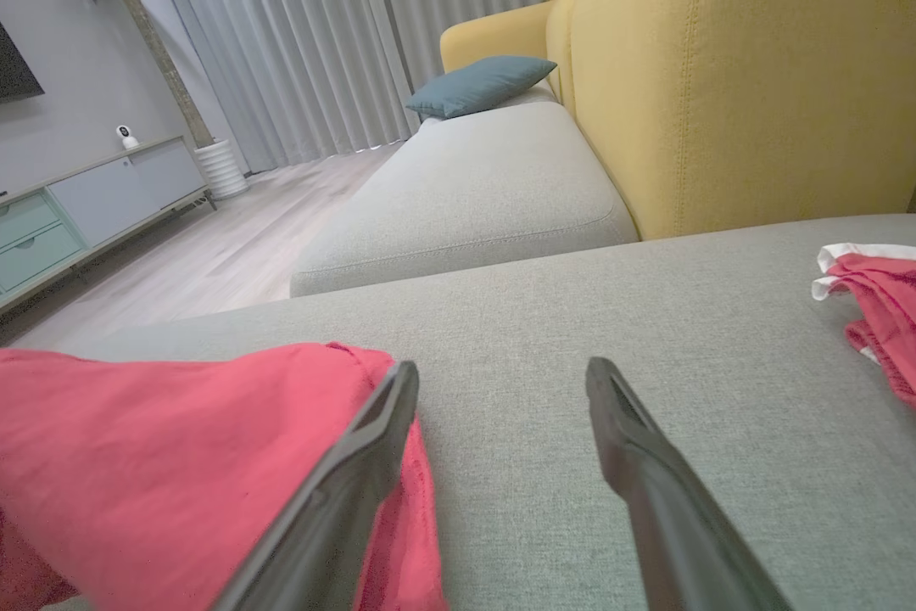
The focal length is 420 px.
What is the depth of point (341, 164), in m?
3.244
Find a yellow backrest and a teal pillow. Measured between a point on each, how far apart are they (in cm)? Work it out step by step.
Yellow backrest: at (753, 107), depth ≈ 43.3 cm
Teal pillow: at (474, 87), depth ≈ 150.1 cm
Difference across the image ≈ 75.6 cm
Depth difference = 150.1 - 43.3 = 106.8 cm
Distance = √(difference across the image² + depth difference²) = √(75.6² + 106.8²) = 130.8 cm
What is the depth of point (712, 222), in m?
0.514
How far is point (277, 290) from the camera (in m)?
1.472
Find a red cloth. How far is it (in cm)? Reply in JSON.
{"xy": [142, 459], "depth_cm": 17.9}
